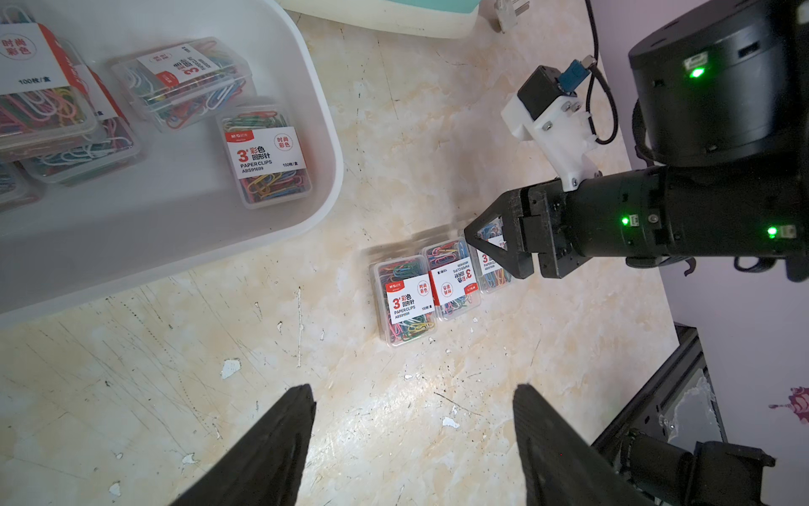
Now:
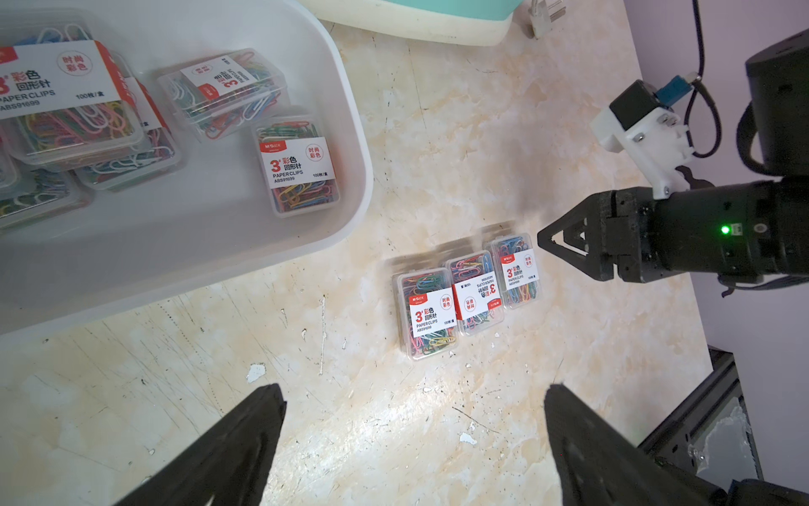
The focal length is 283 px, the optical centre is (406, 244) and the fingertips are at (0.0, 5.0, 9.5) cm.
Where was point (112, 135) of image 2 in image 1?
[62, 123]
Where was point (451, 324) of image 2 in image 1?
[429, 310]
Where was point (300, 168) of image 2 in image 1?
[269, 158]
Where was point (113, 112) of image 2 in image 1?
[61, 99]
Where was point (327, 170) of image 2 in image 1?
[297, 160]
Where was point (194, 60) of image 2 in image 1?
[151, 48]
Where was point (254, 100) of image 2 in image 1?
[217, 88]
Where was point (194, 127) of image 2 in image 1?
[153, 116]
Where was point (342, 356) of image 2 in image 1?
[320, 347]
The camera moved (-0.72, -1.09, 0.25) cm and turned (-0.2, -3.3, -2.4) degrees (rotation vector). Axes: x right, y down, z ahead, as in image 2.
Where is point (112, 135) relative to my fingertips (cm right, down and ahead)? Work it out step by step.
Same point in image 1: (62, 123)
Lens distortion: small
Without the rotation = (62, 123) rotated by (0.2, 3.3, 2.4) degrees = (104, 116)
Disparity in y = 116 − 135 = -19 px
Pixels from centre = 116 − 244 = -128 px
Depth = (focal length × move down − pixels from centre × move ahead) ÷ disparity = (283 × (-1.09) − (-128) × 0.25) ÷ (-19) = (-308.47 − (-32)) ÷ (-19) = -276.47 ÷ (-19) = 14.6 cm
Right of the camera ≈ -15.3 cm
Down from the camera ≈ -5.2 cm
Offset = (right, down, depth) − fingertips = (-15.3, -5.2, 14.6) − (0.0, 5.0, 9.5) = (-15.3, -10.2, 5.1) cm
Would the fingertips close on that exact spot? no
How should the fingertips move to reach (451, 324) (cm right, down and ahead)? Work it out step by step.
Same point in image 1: (429, 310)
Lens distortion: small
Without the rotation = (429, 310) rotated by (0.2, 3.3, 2.4) degrees = (443, 311)
Disparity in y = 311 − 324 = -13 px
Pixels from centre = 311 − 244 = 67 px
Depth = (focal length × move down − pixels from centre × move ahead) ÷ disparity = (283 × (-1.09) − 67 × 0.25) ÷ (-13) = (-308.47 − 16.75) ÷ (-13) = -325.22 ÷ (-13) = 25.0 cm
Right of the camera ≈ 4.0 cm
Down from the camera ≈ 6.7 cm
Offset = (right, down, depth) − fingertips = (4.0, 6.7, 25.0) − (0.0, 5.0, 9.5) = (4.0, 1.7, 15.5) cm
Would the fingertips close on that exact spot? no
